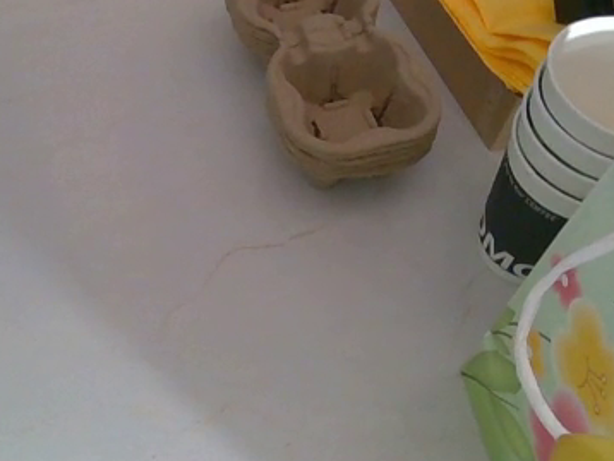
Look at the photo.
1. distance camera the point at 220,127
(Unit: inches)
19.8 in from the camera.
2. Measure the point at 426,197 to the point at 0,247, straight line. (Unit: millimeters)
About 294 mm apart.
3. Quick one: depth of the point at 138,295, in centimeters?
Close to 42.4 cm.
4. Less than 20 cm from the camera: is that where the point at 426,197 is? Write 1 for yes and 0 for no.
0
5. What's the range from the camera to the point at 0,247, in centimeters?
I'd say 43.1 cm.
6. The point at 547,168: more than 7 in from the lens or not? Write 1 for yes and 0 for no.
1
